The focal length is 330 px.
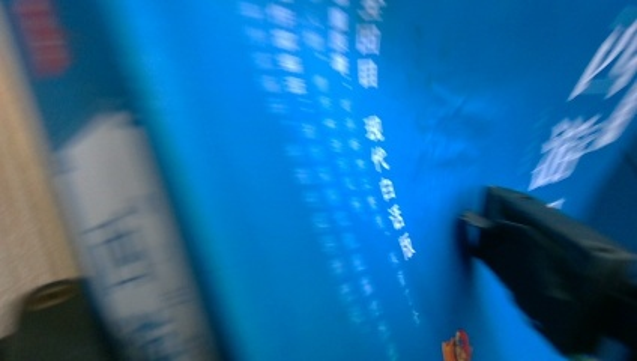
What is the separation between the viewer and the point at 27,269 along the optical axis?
0.07m

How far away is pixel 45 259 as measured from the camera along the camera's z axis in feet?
0.24

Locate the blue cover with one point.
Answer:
(301, 151)

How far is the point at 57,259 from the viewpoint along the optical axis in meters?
0.07
